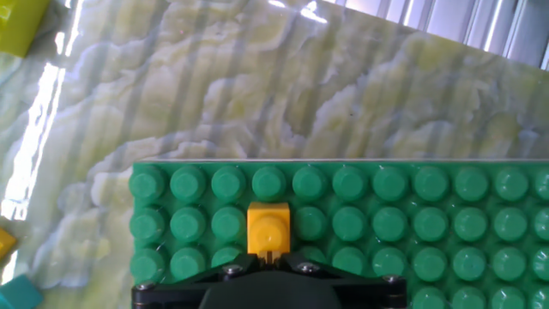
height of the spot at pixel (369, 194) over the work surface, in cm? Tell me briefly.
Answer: It's 5.8 centimetres up.
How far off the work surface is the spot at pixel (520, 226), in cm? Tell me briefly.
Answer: It's 6.6 centimetres up.
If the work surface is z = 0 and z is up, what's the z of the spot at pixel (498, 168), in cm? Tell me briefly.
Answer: Its height is 5.8 centimetres.
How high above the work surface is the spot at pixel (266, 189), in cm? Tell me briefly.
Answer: It's 6.6 centimetres up.
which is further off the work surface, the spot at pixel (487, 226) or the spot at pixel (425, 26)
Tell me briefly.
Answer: It's the spot at pixel (487, 226).
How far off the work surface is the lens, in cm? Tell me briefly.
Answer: It's 36.4 centimetres up.
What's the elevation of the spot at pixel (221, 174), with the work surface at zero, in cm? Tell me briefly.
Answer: Its height is 6.5 centimetres.
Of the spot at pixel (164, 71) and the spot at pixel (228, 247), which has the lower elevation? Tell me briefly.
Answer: It's the spot at pixel (164, 71).
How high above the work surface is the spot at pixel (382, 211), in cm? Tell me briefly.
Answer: It's 6.3 centimetres up.
